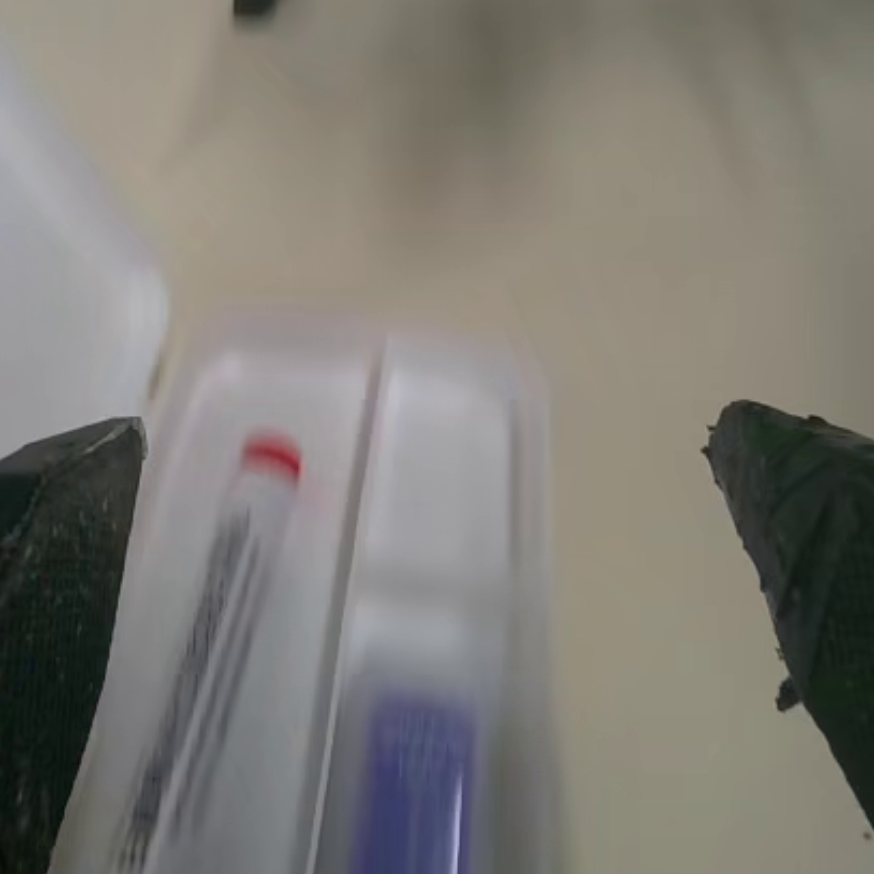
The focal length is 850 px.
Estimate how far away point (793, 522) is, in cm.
8.6
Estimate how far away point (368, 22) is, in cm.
32.2
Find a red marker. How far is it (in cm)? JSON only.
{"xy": [217, 570], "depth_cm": 16.9}
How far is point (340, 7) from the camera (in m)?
0.328
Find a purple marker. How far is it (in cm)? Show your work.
Pixel: (421, 797)
Endpoints: (366, 786), (469, 792)
Apparent span = √((469 - 366)² + (792 - 786)²) = 103 px
True span ≈ 1.8 cm
Distance from the camera = focal length × true span / apparent span = 850 × 1.8 / 103 = 14.9 cm
